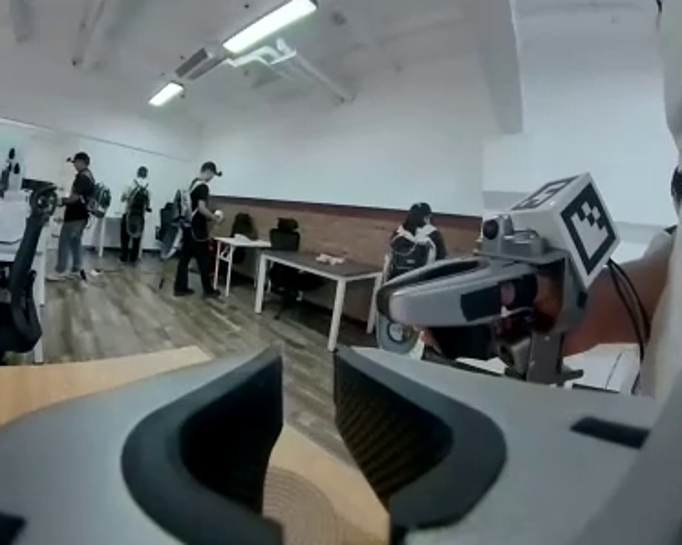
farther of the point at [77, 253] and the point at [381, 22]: The point at [77, 253]
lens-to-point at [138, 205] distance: 3.48 m
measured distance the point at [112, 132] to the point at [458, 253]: 5.90 m
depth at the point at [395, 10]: 1.82 m
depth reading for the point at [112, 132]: 3.63 m
